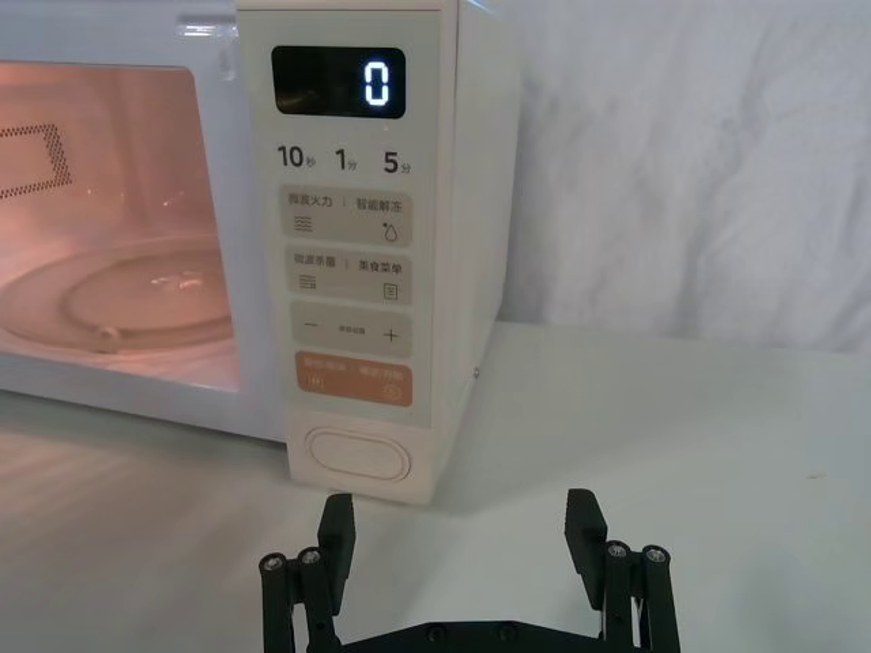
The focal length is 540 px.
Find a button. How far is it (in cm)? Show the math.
Location: (357, 456)
Edges: (306, 444), (410, 464)
Span in the image = √((410 - 306)² + (464 - 444)²) = 106 px
True span ≈ 5.7 cm
Distance from the camera = focal length · true span / span in the image = 540 · 5.7 / 106 = 29.0 cm
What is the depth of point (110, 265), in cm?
47.9
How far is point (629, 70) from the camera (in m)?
0.48
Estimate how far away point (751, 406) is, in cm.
40.2
